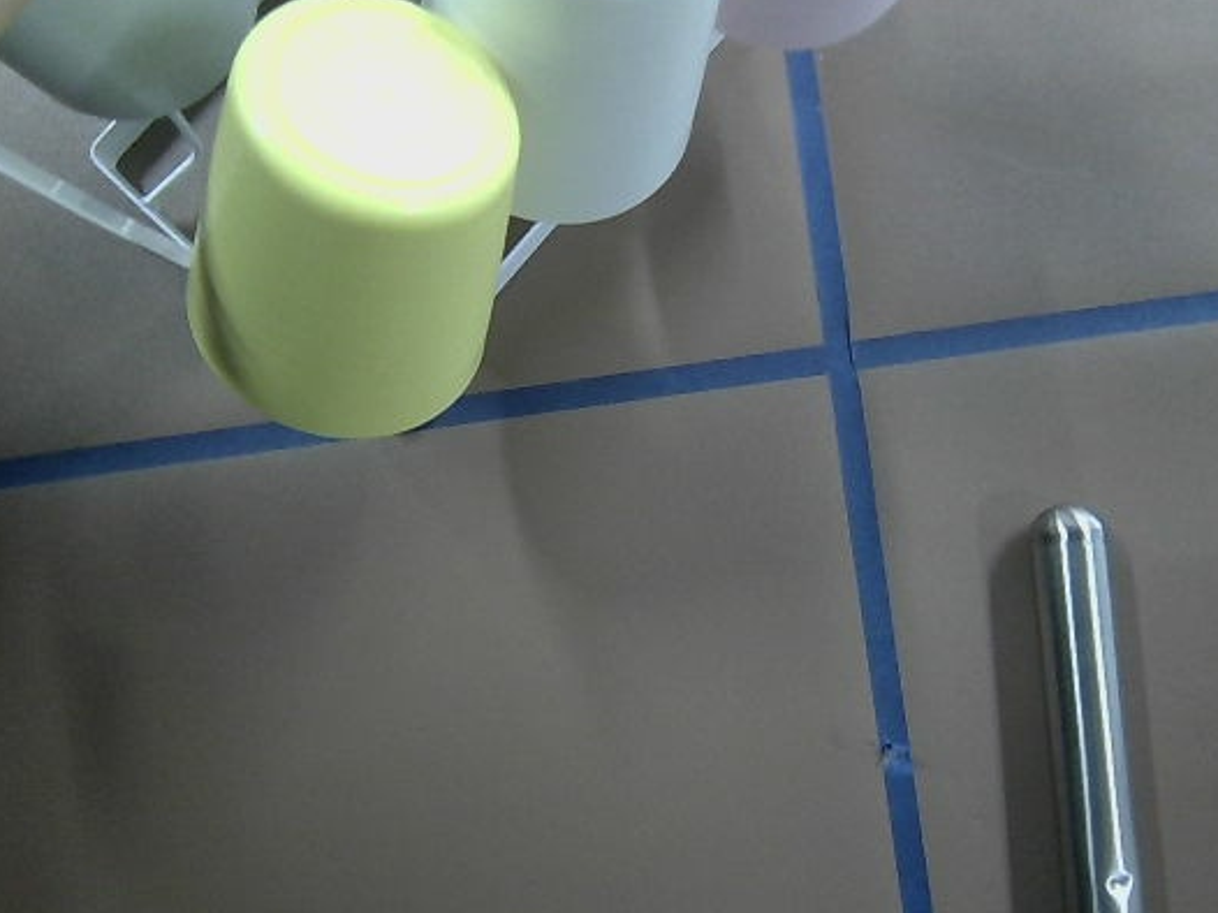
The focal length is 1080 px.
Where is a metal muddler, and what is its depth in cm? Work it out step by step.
Position in the image: (1073, 571)
Endpoints: (1061, 797), (1128, 791)
Size in the image = sqrt((1128 - 1061)^2 + (797 - 791)^2) = 67 px
Actual size ≈ 2.0 cm
Depth = focal length * actual size / size in the image = 1080 * 2.0 / 67 = 32.2 cm
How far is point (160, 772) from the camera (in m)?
0.36
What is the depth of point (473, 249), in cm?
22.7
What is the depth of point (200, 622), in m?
0.36
